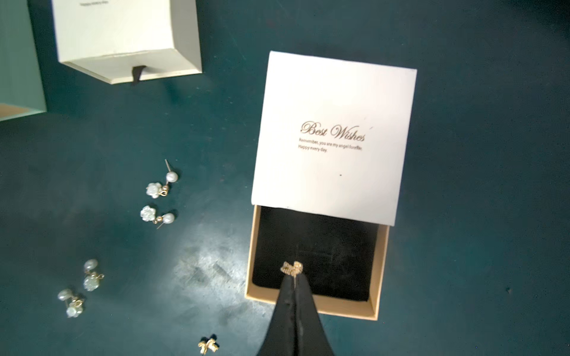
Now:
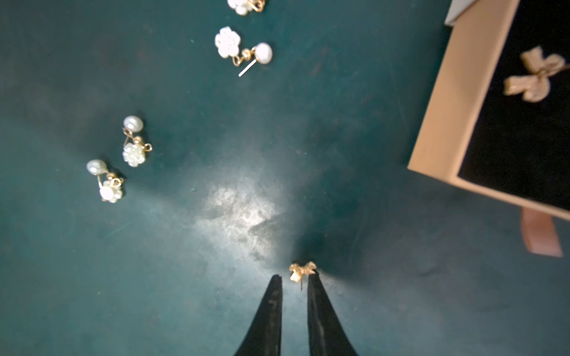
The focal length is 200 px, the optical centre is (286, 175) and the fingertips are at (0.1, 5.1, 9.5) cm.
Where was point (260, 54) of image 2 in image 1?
[166, 219]
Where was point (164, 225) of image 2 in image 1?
[115, 326]
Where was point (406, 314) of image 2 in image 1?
out of view
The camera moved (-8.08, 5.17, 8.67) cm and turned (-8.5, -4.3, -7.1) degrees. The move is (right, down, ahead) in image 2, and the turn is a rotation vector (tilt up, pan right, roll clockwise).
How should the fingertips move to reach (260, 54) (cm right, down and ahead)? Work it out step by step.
In image 1: (166, 219)
Lens distortion: small, but non-square pixels can throw off triangulation
Depth ≈ 9.8 cm
Right of the camera ≈ -1.3 cm
Down from the camera ≈ -5.6 cm
Offset = (right, down, depth) − fingertips = (-1.3, -5.6, 9.8) − (0.1, 5.1, 9.5) = (-1.4, -10.7, 0.3) cm
Between the fingers? no
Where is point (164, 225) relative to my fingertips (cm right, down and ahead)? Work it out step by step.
In image 1: (115, 326)
Lens distortion: small, but non-square pixels can throw off triangulation
Depth ≈ 12.3 cm
Right of the camera ≈ -7.6 cm
Down from the camera ≈ 2.9 cm
Offset = (right, down, depth) − fingertips = (-7.6, 2.9, 12.3) − (0.1, 5.1, 9.5) = (-7.7, -2.2, 2.8) cm
Between the fingers? no
